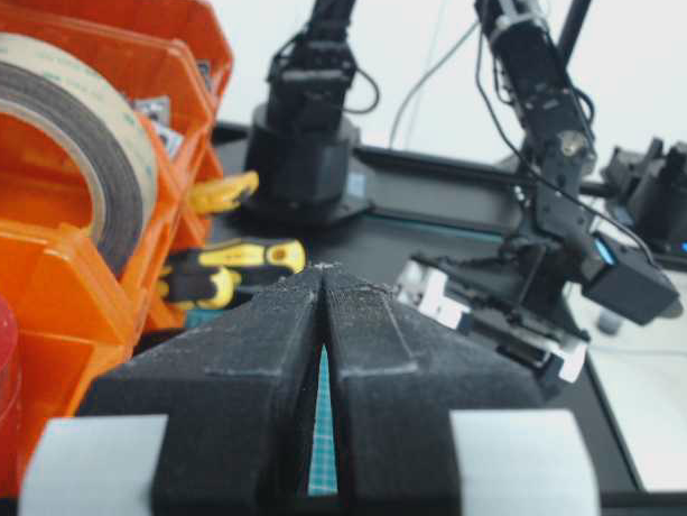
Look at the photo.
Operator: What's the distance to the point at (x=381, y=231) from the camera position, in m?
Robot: ~0.751 m
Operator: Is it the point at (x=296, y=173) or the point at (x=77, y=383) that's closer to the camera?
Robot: the point at (x=77, y=383)
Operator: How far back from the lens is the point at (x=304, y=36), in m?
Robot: ~0.656 m
